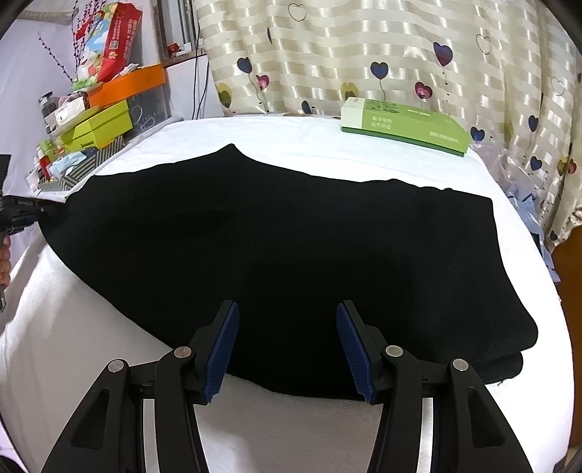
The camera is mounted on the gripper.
the depth at the surface at (369, 194)? Use inches. Reply in plain English.
=> Along the camera's viewing axis, the surface at (369, 194) is 8.3 in out.
the surface at (241, 340) further from lens than the surface at (159, 99)
(yes/no)
=> No
How far is the surface at (159, 99) away from the surface at (330, 82)? Use inches. Reply in plain English.
=> The straight-line distance between the surface at (159, 99) and the surface at (330, 82) is 22.1 in.
what is distance of the surface at (330, 82) to the camera
Use inches. Reply in plain English.
=> Along the camera's viewing axis, the surface at (330, 82) is 19.6 in out.
